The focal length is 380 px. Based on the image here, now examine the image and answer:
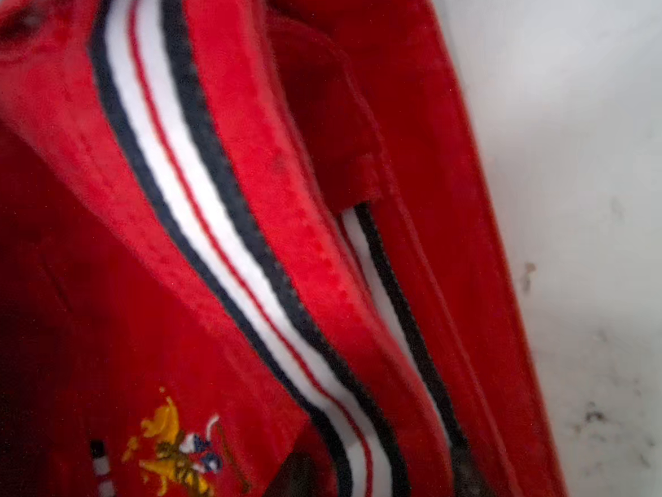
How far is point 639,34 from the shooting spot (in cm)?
8.3

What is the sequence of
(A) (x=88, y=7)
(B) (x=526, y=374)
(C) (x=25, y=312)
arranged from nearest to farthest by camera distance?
(A) (x=88, y=7), (B) (x=526, y=374), (C) (x=25, y=312)

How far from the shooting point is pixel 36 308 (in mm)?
139

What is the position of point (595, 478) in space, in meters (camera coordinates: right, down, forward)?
(0.062, 0.051, 0.082)

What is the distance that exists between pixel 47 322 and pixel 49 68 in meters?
0.10

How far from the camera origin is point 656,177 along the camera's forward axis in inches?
3.13

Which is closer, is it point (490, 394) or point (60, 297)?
point (490, 394)

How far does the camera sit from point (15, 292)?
0.14m

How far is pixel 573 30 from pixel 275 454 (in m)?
0.14

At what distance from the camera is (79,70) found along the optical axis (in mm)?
66

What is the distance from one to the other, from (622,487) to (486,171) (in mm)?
78

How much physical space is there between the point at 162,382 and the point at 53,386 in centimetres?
3.6

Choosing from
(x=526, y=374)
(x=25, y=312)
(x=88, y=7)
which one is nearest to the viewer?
(x=88, y=7)

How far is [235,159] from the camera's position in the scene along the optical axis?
64mm

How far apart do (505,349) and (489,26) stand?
0.270 ft

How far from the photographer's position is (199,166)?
0.211 ft

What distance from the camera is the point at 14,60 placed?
0.07 metres

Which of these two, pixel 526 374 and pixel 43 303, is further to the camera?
pixel 43 303

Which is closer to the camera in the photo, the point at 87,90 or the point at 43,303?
the point at 87,90

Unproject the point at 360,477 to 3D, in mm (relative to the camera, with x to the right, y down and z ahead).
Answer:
(7, 45, 79)

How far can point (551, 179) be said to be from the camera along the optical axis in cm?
9.1

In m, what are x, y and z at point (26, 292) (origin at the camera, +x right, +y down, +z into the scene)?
(-0.098, 0.014, 0.137)

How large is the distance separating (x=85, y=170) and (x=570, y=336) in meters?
0.11
